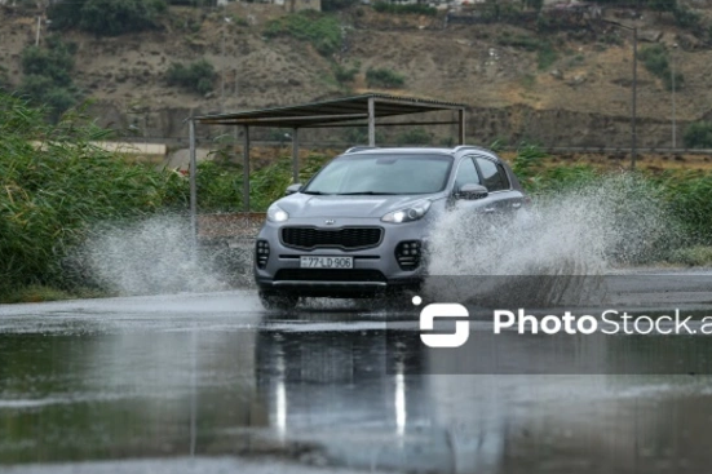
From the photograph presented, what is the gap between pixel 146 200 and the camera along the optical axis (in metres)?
25.1

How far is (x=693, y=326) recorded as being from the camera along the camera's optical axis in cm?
1675

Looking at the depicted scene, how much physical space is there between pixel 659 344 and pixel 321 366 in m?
3.24

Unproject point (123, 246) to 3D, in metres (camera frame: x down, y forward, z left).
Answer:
(0.11, 23.37, 2.91)

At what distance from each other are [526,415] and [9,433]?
283cm

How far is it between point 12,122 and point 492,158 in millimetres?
6916

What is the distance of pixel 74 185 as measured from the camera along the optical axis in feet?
77.7

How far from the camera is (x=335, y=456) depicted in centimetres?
902

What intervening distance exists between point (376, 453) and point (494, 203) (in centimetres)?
1166

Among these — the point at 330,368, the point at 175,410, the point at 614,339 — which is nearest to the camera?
the point at 175,410

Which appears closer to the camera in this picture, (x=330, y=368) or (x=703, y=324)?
(x=330, y=368)

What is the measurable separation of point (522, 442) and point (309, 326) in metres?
7.33

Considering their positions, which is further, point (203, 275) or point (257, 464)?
point (203, 275)

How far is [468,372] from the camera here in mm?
12633

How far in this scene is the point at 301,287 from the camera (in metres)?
18.5

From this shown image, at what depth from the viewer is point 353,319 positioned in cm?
1719

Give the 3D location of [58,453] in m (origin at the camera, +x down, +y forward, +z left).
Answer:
(1.06, 9.11, 1.45)

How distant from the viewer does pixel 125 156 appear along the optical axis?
2627 cm

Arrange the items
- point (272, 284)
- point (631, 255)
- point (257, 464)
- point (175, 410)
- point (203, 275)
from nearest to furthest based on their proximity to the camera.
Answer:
point (257, 464)
point (175, 410)
point (272, 284)
point (203, 275)
point (631, 255)

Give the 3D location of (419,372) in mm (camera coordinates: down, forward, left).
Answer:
(914, 12593, -427)

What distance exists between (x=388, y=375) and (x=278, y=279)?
6265 millimetres

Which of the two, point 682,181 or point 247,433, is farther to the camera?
point 682,181

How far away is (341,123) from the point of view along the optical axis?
28.0 meters
